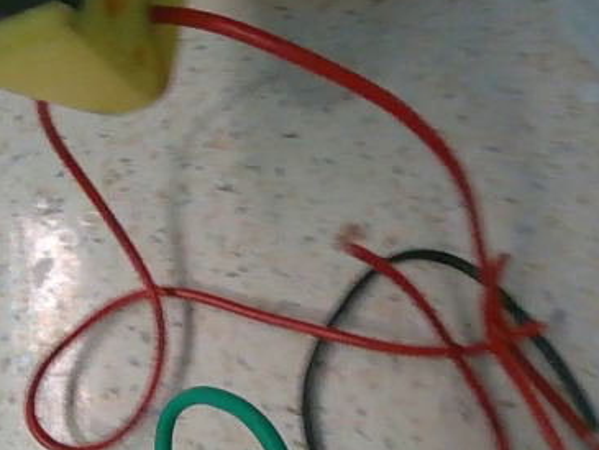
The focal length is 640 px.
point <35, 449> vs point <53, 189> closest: Point <35, 449>.
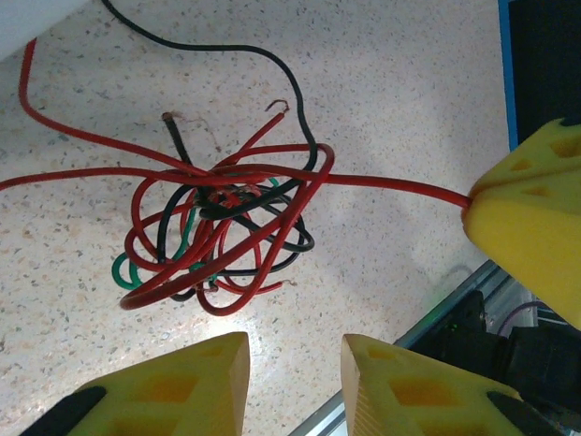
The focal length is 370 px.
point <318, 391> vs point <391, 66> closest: Point <318, 391>.
